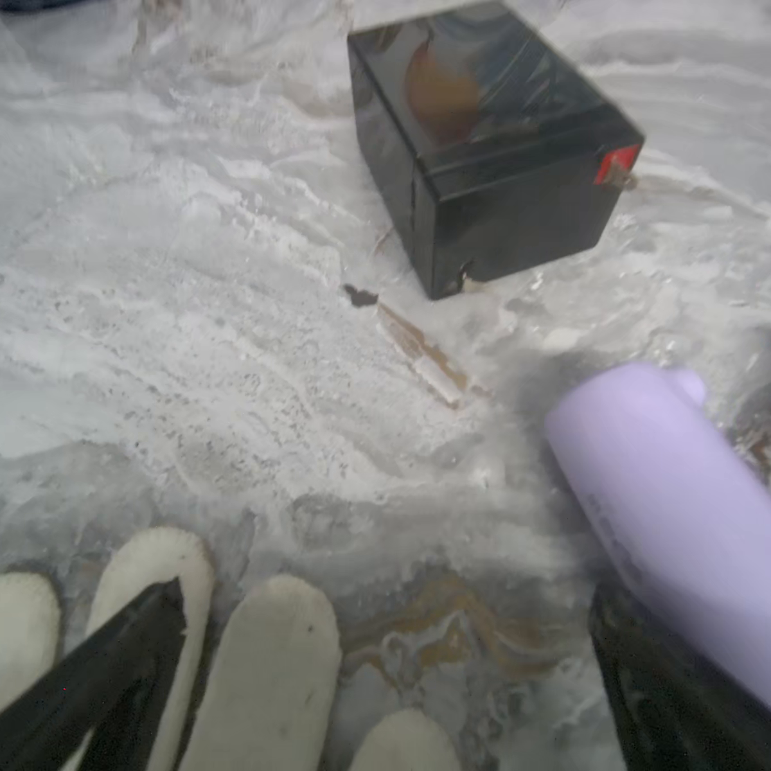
To point the jaws dead-on at the black box located at (500,151), how much should they move horizontally and vertically in the gripper's own frame? A rough figure will do. Write numbers in words.
Right by four centimetres, up by eight centimetres
fingertips to the black box located at (500,151), forward component along the gripper's axis only? A rough figure will do. Write numbers in words.
Nine centimetres
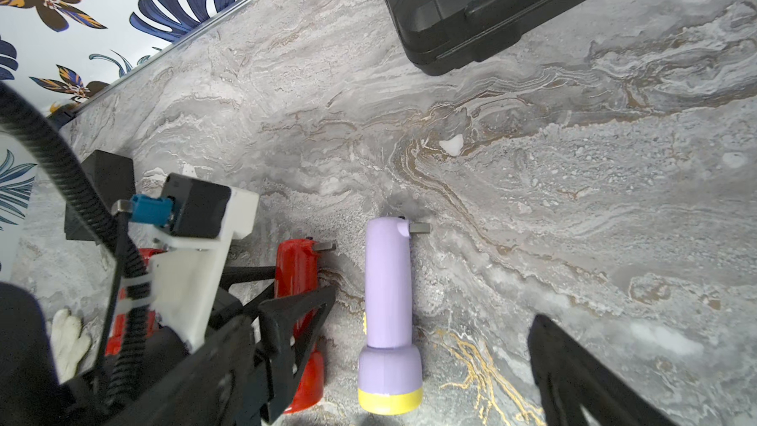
To point the jaws dead-on at the purple flashlight located at (389,369), how much should they move horizontally and vertically in the gripper's own frame? A rough figure will do. Write numbers in words.
Left by zero centimetres, down by eleven centimetres
fingertips to the purple flashlight located at (389,369), forward component along the gripper's axis only? A rough figure will do. Write numbers in words.
Five centimetres
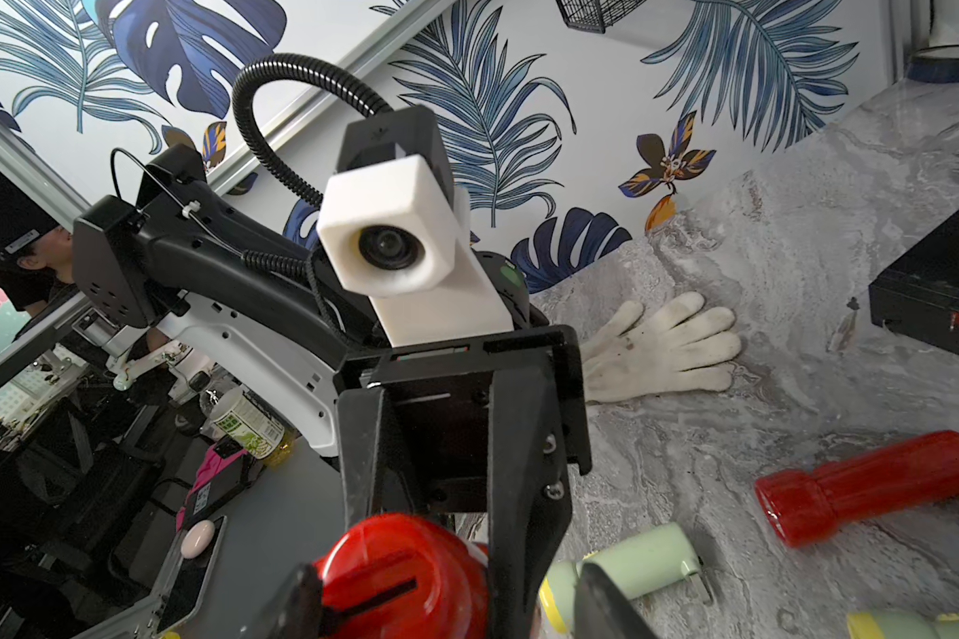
fingertips to the red flashlight located at (928,468), forward component along the gripper's axis only? A rough figure will do. Write numbers in words.
Sixteen centimetres
